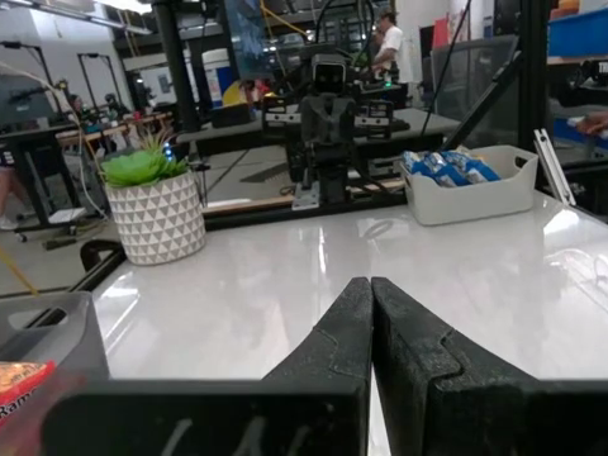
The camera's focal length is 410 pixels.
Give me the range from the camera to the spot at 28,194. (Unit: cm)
405.5

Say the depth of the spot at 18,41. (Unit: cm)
434.4

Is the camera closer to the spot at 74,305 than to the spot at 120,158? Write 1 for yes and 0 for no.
1

